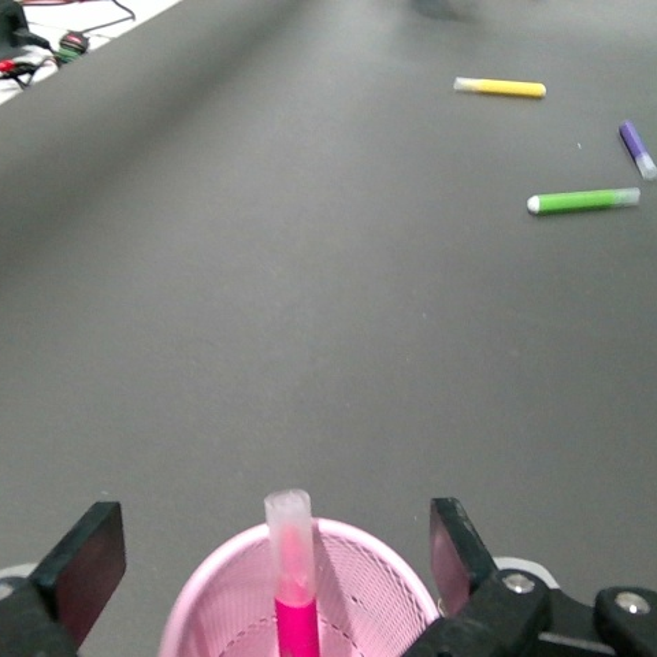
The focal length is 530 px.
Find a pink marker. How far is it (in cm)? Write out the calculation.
Position in the image: (288, 507)
Edges: (276, 575), (314, 572)
Size in the image = √((314 − 276)² + (575 − 572)²) = 38 px
Physical size ≈ 1.4 cm
Distance = focal length × physical size ÷ size in the image = 530 × 1.4 ÷ 38 = 19.5 cm
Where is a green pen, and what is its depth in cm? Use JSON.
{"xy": [598, 199], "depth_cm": 54.4}
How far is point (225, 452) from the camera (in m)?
0.32
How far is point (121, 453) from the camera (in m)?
0.31
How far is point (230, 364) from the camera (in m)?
0.36
